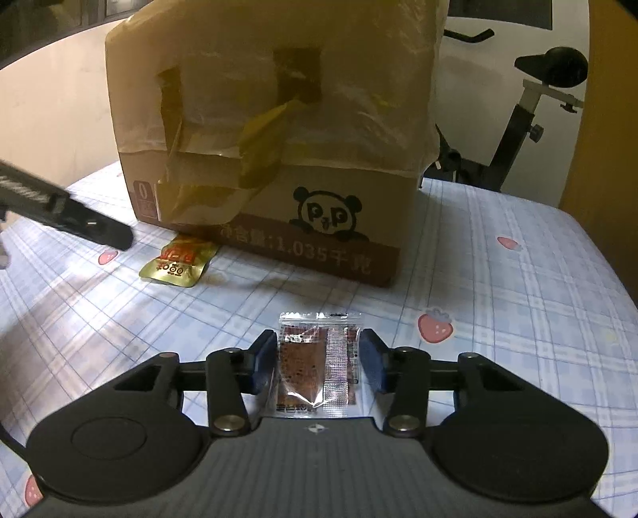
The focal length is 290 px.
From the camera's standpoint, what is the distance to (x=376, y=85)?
13.4 cm

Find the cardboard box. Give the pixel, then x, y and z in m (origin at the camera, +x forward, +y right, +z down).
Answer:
(279, 159), at (0.179, -0.022, -0.065)

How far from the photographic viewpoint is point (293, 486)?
40 mm

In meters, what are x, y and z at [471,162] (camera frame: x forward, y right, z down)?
(0.899, 0.546, -0.355)

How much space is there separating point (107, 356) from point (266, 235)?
0.144 m

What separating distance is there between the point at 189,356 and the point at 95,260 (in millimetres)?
174

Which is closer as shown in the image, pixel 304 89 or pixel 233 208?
pixel 304 89

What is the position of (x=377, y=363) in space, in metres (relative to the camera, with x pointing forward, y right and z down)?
(0.101, 0.022, 0.035)

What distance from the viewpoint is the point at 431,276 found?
8.66 inches

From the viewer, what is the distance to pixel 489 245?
0.853ft

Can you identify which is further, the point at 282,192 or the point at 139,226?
the point at 139,226

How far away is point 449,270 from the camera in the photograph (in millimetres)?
225

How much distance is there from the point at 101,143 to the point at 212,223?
1.154 m

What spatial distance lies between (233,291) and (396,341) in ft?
0.374

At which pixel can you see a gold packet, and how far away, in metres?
[178, 263], 0.222 metres

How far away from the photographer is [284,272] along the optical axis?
0.726 ft

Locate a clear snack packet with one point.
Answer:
[319, 365]

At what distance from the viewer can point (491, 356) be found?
157mm

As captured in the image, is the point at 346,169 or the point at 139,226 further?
the point at 139,226

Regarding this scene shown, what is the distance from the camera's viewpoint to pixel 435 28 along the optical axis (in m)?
0.106
